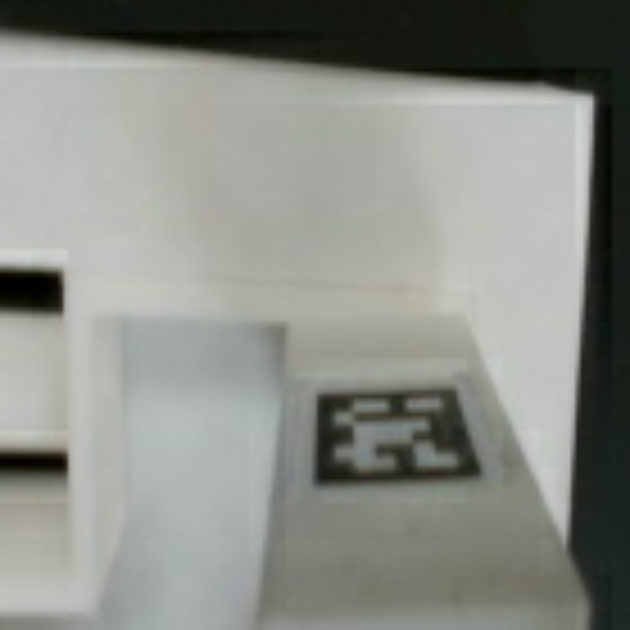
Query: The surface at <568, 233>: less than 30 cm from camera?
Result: Yes
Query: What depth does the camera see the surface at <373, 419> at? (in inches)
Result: 3.5
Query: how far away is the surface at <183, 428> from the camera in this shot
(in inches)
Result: 6.2
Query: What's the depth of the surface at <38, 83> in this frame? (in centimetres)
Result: 12.1
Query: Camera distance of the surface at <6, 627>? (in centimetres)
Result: 16.3
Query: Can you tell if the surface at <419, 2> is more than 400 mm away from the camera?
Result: No
